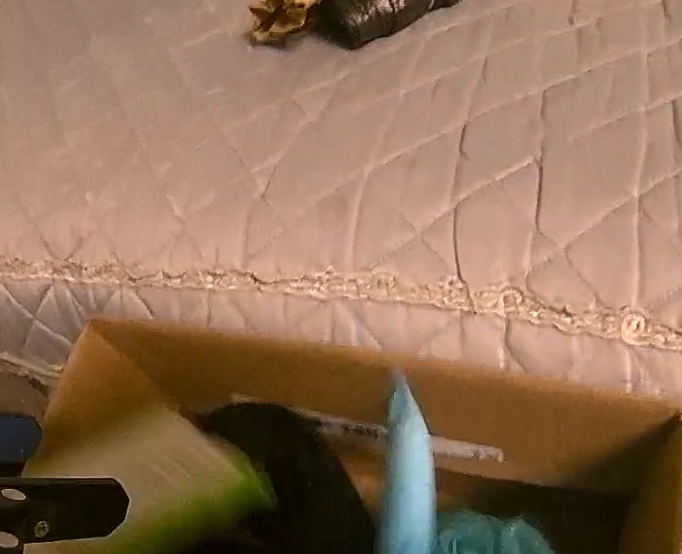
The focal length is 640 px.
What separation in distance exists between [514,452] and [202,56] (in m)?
0.336

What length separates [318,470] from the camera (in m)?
0.260

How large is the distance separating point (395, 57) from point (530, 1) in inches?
4.10

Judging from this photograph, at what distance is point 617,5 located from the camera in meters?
0.371

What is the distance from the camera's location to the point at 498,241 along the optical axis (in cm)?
28.6

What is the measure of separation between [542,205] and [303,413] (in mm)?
143

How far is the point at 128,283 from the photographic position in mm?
345

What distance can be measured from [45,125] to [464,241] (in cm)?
33.6

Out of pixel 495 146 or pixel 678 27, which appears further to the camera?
pixel 678 27

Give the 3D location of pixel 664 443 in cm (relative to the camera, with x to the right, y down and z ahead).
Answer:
(11.4, 5.5, 20.4)

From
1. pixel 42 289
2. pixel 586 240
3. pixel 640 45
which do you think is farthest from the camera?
pixel 42 289

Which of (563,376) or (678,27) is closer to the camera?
(563,376)

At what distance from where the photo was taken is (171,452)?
24.3 cm

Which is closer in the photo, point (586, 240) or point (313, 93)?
point (586, 240)

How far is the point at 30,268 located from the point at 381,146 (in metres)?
0.229

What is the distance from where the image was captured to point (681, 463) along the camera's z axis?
181mm

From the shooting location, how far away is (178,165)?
1.207 feet

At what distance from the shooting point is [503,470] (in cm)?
26.1

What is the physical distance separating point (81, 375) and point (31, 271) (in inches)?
5.45

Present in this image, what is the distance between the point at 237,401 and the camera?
0.297m

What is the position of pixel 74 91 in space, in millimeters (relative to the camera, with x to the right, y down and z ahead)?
(-204, -152, 464)

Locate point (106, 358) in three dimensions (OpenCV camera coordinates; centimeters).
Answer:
(-11.1, 3.5, 29.4)

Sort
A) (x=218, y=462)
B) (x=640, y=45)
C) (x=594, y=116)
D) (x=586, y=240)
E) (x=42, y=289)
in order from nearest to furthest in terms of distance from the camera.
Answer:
(x=218, y=462), (x=586, y=240), (x=594, y=116), (x=640, y=45), (x=42, y=289)
